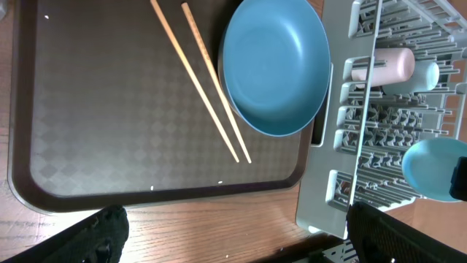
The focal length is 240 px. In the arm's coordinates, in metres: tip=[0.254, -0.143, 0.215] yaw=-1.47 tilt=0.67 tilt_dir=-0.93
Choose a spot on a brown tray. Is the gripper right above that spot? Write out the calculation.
Brown tray: at (117, 142)
Spot straight below the gripper: (127, 138)
Offset right in the picture ≈ -0.010 m
Offset up in the picture ≈ -0.004 m
Picture right, in the arm's axes = (cos(yaw), sin(yaw)) = (cos(-1.47), sin(-1.47)) = (0.101, -0.995)
Picture up, in the arm's axes = (-sin(yaw), cos(yaw)) = (0.995, 0.101)
Move = offset right * picture right + offset up * picture up = -0.010 * (0.101, -0.995) + (-0.004) * (0.995, 0.101) = (-0.005, 0.010) m
Target = tip + move = (0.254, -0.143) + (-0.005, 0.010) = (0.249, -0.133) m
Length of the move = sqrt((-0.005)^2 + 0.010^2) = 0.011 m
Lined up (within 0.02 m)? 0.011 < 0.02, so yes
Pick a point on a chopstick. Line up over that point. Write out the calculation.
Chopstick: at (195, 81)
Spot straight below the gripper: (127, 138)
Offset right in the picture ≈ 0.087 m
Offset up in the picture ≈ 0.071 m
Picture right, in the arm's axes = (cos(yaw), sin(yaw)) = (cos(-1.47), sin(-1.47)) = (0.101, -0.995)
Picture up, in the arm's axes = (-sin(yaw), cos(yaw)) = (0.995, 0.101)
Move = offset right * picture right + offset up * picture up = 0.087 * (0.101, -0.995) + 0.071 * (0.995, 0.101) = (0.079, -0.079) m
Target = tip + move = (0.254, -0.143) + (0.079, -0.079) = (0.333, -0.222) m
Length of the move = sqrt(0.079^2 + (-0.079)^2) = 0.112 m
Lined up before moving (within 0.02 m)? 0.112 >= 0.02, so no
